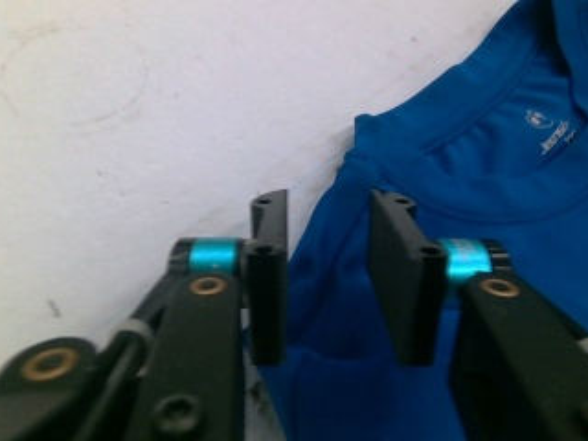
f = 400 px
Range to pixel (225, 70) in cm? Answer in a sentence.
The camera sees pixel (225, 70) at a depth of 15.4 centimetres.
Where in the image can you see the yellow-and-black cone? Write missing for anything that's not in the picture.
missing
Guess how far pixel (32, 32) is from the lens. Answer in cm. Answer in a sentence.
The camera is separated from pixel (32, 32) by 15.2 centimetres.
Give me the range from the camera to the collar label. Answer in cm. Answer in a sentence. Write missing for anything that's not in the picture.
From the lens, the collar label is about 15.4 centimetres away.
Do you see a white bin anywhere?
no
